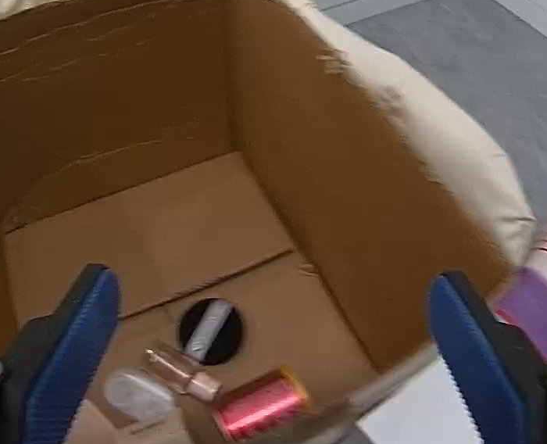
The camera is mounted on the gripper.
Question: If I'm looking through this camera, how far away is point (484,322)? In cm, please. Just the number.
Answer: 8.9

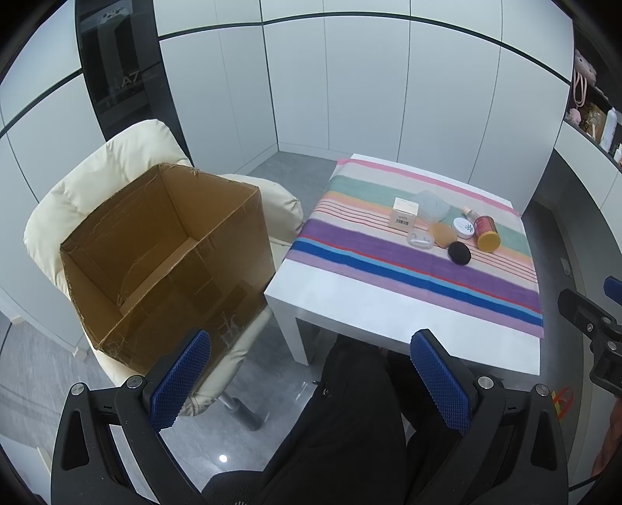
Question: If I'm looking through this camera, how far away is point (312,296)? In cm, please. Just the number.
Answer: 39.0

